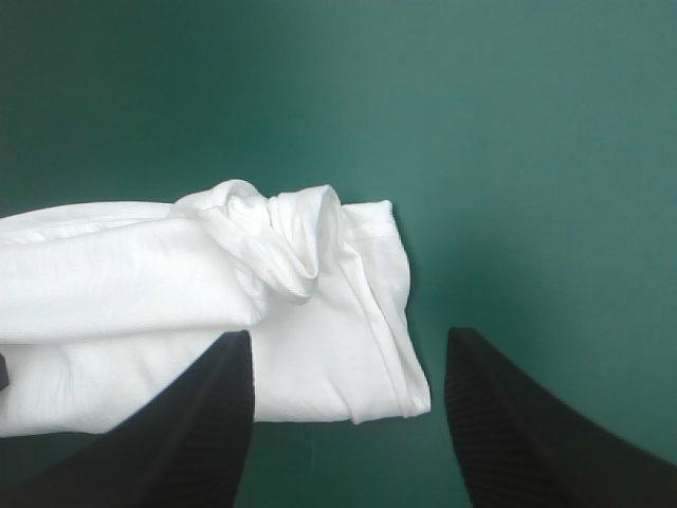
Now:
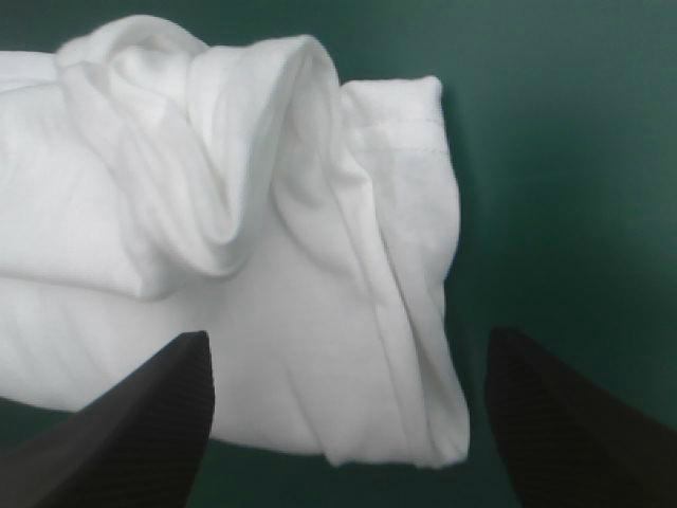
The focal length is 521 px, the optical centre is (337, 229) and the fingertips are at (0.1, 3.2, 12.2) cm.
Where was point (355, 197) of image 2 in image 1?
[352, 265]
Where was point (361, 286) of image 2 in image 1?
[360, 314]
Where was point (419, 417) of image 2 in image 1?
[402, 383]
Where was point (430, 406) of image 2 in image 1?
[406, 379]
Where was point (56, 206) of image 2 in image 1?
[179, 285]
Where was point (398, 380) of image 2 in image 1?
[388, 363]
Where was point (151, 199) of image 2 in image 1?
[270, 265]
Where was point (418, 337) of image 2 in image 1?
[395, 339]
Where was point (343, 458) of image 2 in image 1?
[361, 416]
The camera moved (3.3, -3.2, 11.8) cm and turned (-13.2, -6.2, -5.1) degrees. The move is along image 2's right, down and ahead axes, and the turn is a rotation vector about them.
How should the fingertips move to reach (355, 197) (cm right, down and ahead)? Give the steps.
In image 1: (352, 265)
Lens distortion: small
Without the rotation = (352, 265) rotated by (13.2, 6.2, 5.1) degrees = (412, 148)
Parallax in x = 412 - 355 = 57 px
Pixels from centre = 412 - 337 = 75 px
Depth = (focal length · move right - pixels from centre · move ahead) / parallax = (521 · 3.3 - 75 · 11.8) / 57 = (1719.3 - 885) / 57 = 834.3 / 57 = 14.6 cm
Right of the camera = (x - centre x) · depth / focal length = (355 - 337) · 14.6 / 521 = 0.5 cm
Down from the camera = (y - centre y) · depth / focal length = (197 - 229) · 14.6 / 521 = -0.9 cm
Offset = (right, down, depth) - fingertips = (0.5, -0.9, 14.6) - (0.1, 3.2, 12.2) = (0.4, -4.1, 2.4) cm
Between the fingers? no
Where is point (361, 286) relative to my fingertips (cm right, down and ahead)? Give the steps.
In image 1: (360, 314)
Lens distortion: small
Without the rotation = (360, 314) rotated by (13.2, 6.2, 5.1) degrees = (414, 198)
Parallax in y = 198 - 286 = -88 px
Pixels from centre = 198 - 229 = -31 px
Depth = (focal length · move down - pixels from centre · move ahead) / parallax = (521 · (-3.2) - (-31) · 11.8) / (-88) = (-1667.2 - (-365.8)) / (-88) = -1301.4 / (-88) = 14.8 cm
Right of the camera = (x - centre x) · depth / focal length = (361 - 337) · 14.8 / 521 = 0.7 cm
Down from the camera = (y - centre y) · depth / focal length = (286 - 229) · 14.8 / 521 = 1.6 cm
Offset = (right, down, depth) - fingertips = (0.7, 1.6, 14.8) - (0.1, 3.2, 12.2) = (0.6, -1.6, 2.6) cm
Between the fingers? no
